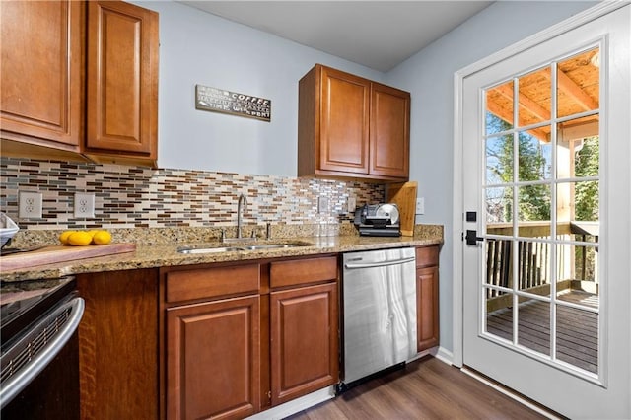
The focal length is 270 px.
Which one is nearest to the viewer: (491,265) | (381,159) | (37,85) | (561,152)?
(37,85)

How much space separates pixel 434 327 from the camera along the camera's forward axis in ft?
6.57

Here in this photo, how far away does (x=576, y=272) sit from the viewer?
1390 millimetres

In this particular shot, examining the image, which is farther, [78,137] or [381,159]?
[381,159]

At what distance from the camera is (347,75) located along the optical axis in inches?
78.8

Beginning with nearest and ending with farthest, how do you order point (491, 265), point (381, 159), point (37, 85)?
point (37, 85) → point (491, 265) → point (381, 159)

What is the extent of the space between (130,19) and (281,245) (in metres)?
1.47

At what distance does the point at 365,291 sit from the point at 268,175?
107 centimetres

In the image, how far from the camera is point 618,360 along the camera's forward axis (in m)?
1.22

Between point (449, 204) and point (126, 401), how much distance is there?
2.13m

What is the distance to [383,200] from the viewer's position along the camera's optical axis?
8.53ft

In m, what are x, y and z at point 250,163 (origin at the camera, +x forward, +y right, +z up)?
(1.96, -0.47, 0.34)

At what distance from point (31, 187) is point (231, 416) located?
1.51m

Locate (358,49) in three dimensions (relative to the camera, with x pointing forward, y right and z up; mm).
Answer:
(2238, 356, 1332)

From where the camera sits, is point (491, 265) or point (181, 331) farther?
point (491, 265)

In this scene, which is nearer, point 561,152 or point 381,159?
point 561,152

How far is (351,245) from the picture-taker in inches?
63.3

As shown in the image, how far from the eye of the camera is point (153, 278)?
1134mm

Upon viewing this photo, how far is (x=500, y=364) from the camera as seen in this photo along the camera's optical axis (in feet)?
5.44

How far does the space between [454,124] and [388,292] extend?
4.22 feet

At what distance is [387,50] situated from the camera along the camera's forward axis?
2.25 meters

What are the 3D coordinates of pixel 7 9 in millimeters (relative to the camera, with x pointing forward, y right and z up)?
(989, -1132, 737)

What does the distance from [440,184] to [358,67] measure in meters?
1.32
